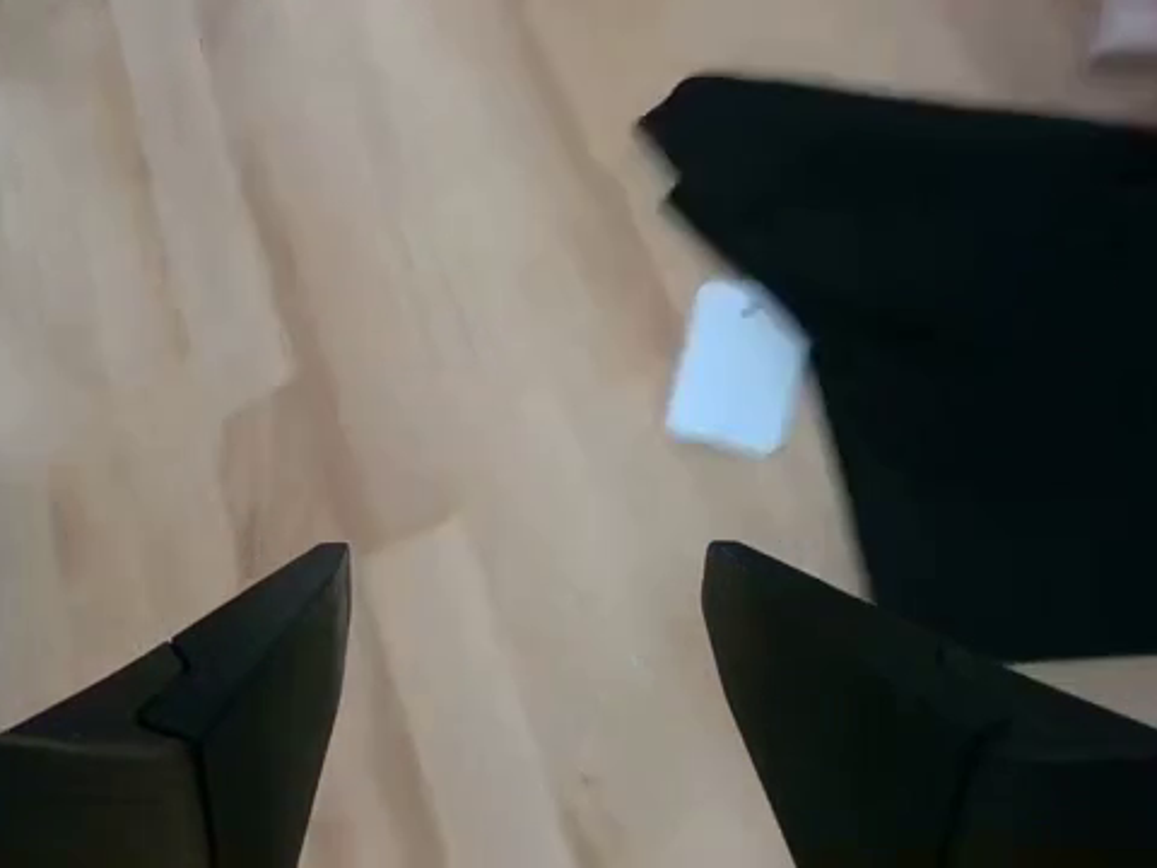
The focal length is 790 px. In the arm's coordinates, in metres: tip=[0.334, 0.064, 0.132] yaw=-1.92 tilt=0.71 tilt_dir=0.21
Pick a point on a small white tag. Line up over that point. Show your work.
Small white tag: at (748, 345)
Spot straight below the gripper: (698, 602)
Gap right in the picture ~ 0.019 m
Gap up in the picture ~ 0.078 m
Picture right, in the arm's axes = (cos(yaw), sin(yaw)) = (cos(-1.92), sin(-1.92)) = (-0.342, -0.940)
Picture up, in the arm's axes = (-sin(yaw), cos(yaw)) = (0.940, -0.342)
Move = gap right * picture right + gap up * picture up = 0.019 * (-0.342, -0.940) + 0.078 * (0.940, -0.342) = (0.067, -0.045) m
Goal = tip + move = (0.334, 0.064) + (0.067, -0.045) = (0.401, 0.019) m
Length of the move = sqrt(0.067**2 + (-0.045)**2) = 0.081 m
Lined up already (within 0.02 m)? 0.081 >= 0.02, so no
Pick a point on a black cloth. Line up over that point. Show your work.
Black cloth: at (994, 251)
Spot straight below the gripper: (698, 602)
Gap right in the picture ~ 0.088 m
Gap up in the picture ~ 0.097 m
Picture right, in the arm's axes = (cos(yaw), sin(yaw)) = (cos(-1.92), sin(-1.92)) = (-0.342, -0.940)
Picture up, in the arm's axes = (-sin(yaw), cos(yaw)) = (0.940, -0.342)
Move = gap right * picture right + gap up * picture up = 0.088 * (-0.342, -0.940) + 0.097 * (0.940, -0.342) = (0.061, -0.116) m
Goal = tip + move = (0.334, 0.064) + (0.061, -0.116) = (0.395, -0.052) m
Length of the move = sqrt(0.061**2 + (-0.116)**2) = 0.131 m
Lined up already (within 0.02 m)? 0.131 >= 0.02, so no
